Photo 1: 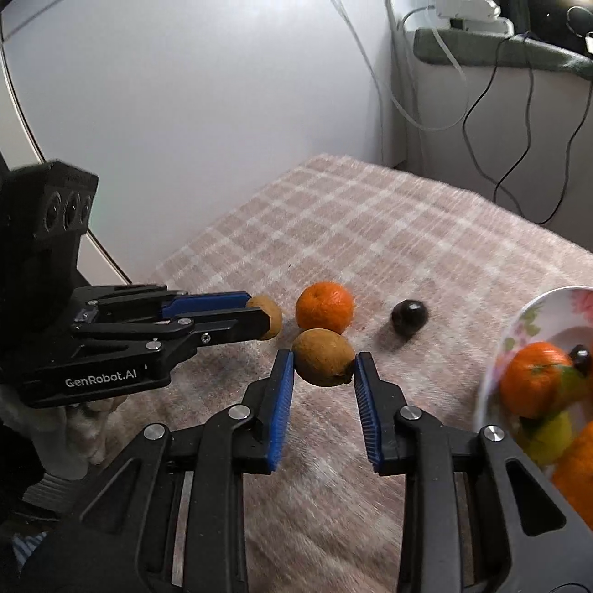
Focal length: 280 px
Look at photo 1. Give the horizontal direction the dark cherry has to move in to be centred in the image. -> Left.
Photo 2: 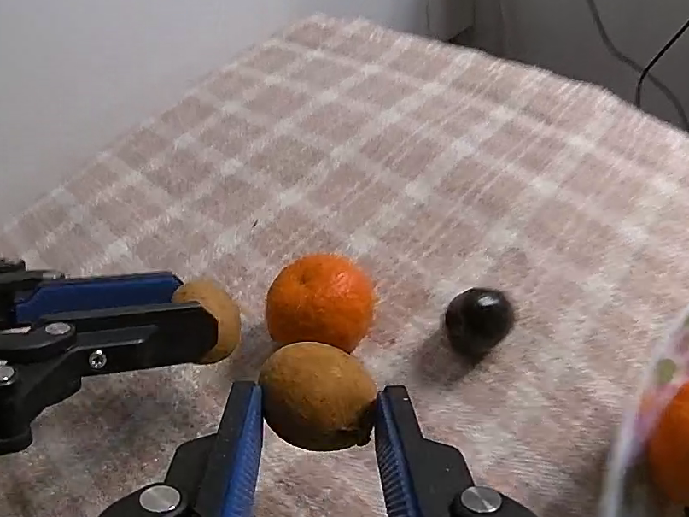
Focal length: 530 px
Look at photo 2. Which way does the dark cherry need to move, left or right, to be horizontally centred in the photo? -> Left.
